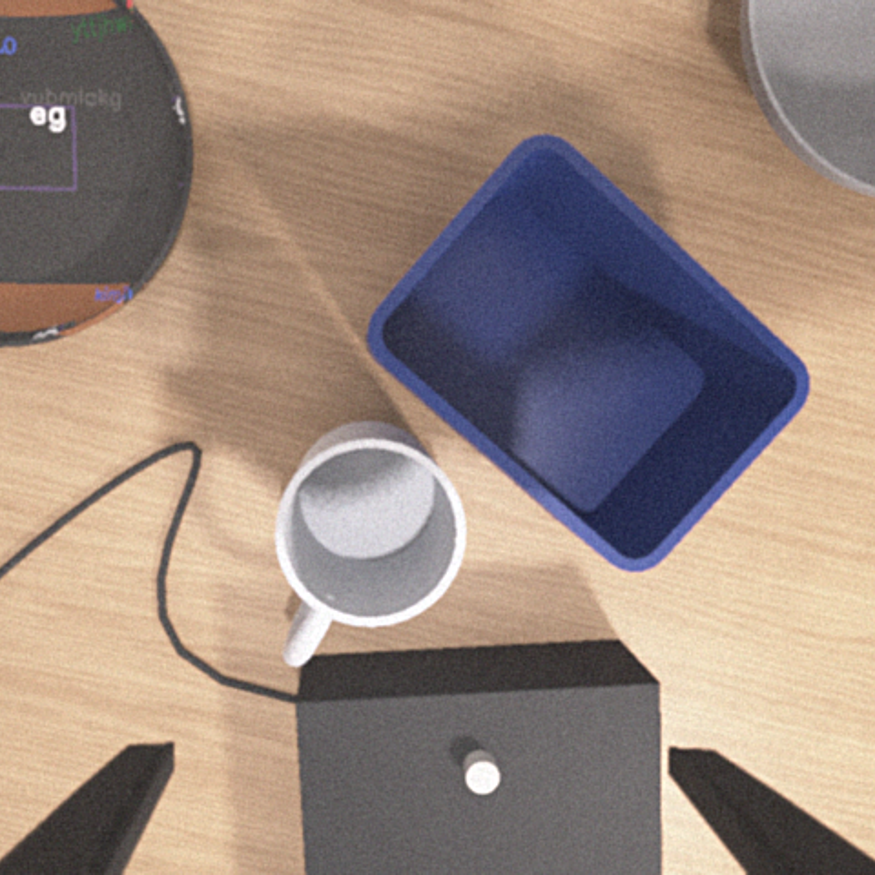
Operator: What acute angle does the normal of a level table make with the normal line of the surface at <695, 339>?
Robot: ~90°
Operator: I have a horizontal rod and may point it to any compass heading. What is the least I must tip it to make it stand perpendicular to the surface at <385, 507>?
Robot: ~90°
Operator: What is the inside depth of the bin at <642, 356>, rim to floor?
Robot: ~78 millimetres
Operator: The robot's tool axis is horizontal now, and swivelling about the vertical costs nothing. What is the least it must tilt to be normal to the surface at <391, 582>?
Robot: ~0°
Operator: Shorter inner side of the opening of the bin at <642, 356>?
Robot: ~95 millimetres
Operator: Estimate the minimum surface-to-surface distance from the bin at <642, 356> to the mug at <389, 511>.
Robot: ~15 millimetres
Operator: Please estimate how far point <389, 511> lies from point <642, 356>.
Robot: ~142 millimetres
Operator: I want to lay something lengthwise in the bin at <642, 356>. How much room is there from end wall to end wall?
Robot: ~136 millimetres
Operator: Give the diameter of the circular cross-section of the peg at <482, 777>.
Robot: ~14 millimetres
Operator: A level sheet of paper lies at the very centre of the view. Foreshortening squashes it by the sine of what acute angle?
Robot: ~82°
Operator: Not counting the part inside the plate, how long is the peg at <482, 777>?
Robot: ~10 millimetres
